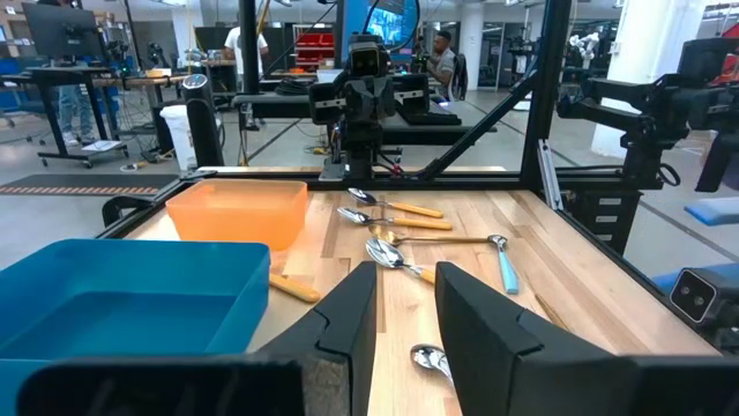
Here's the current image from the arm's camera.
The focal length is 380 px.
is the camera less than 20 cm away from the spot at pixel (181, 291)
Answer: No.
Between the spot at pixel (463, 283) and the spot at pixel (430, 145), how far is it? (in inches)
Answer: They're about 42.2 in apart.
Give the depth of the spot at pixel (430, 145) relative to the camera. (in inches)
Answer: I'd estimate 44.4 in.
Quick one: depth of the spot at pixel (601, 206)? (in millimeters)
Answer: About 793 mm.
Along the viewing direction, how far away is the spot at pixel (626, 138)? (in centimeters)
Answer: I'd say 78.5 cm.
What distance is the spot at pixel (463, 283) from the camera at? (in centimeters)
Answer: The spot at pixel (463, 283) sits about 8.9 cm away.
